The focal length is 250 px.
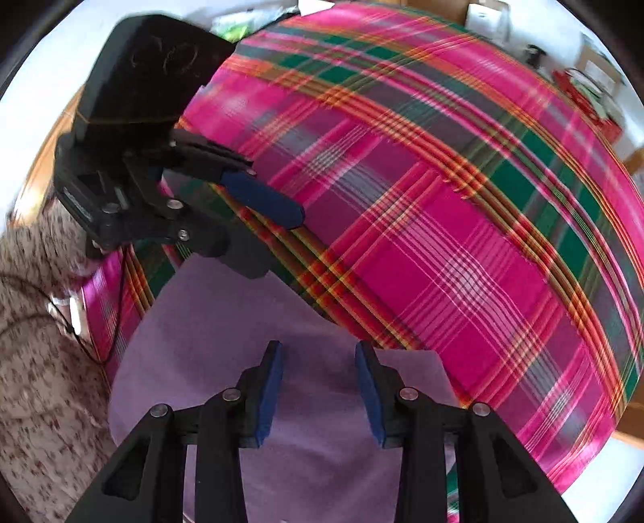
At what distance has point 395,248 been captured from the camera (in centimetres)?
16.0

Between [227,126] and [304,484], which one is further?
[227,126]

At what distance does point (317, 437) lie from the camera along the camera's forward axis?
0.133 m

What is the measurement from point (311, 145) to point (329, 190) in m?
0.052

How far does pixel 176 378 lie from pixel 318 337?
11.6 cm

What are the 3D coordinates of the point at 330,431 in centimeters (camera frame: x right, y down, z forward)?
(0.7, 9.3, 13.4)

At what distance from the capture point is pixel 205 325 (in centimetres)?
16.1

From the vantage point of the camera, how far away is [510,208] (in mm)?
144

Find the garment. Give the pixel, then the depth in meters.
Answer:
(225,354), 0.155 meters

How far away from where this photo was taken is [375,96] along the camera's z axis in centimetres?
18.5

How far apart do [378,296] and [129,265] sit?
10.23 inches

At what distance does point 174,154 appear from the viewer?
12.8cm

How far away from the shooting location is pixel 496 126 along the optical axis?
154 mm

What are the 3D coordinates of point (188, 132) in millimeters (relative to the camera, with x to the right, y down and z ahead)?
(-101, -115, 146)

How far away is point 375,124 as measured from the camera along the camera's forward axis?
0.179m

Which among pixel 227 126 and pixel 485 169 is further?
pixel 227 126

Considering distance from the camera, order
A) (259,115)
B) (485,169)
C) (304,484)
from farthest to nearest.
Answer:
(259,115), (485,169), (304,484)

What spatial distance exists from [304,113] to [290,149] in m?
0.048
